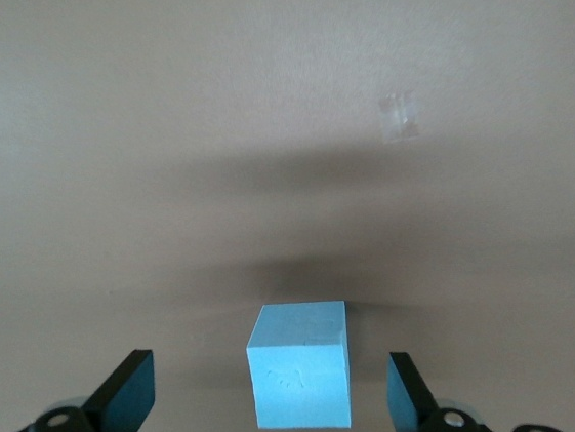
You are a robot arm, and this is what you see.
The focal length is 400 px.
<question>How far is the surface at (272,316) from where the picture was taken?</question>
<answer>28.9 centimeters</answer>
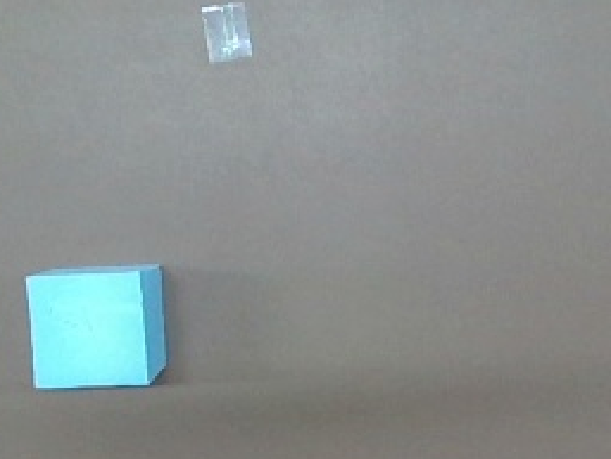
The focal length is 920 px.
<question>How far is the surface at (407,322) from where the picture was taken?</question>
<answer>53.4 centimeters</answer>
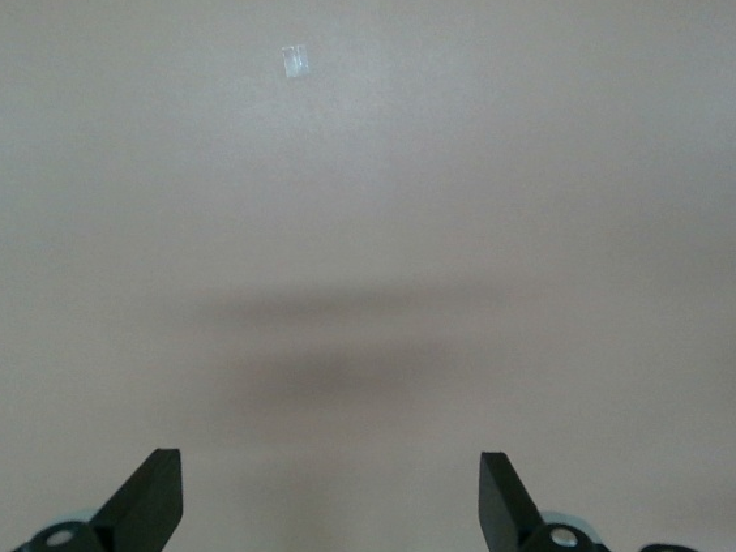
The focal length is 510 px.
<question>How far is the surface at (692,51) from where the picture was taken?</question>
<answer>52.5 centimeters</answer>
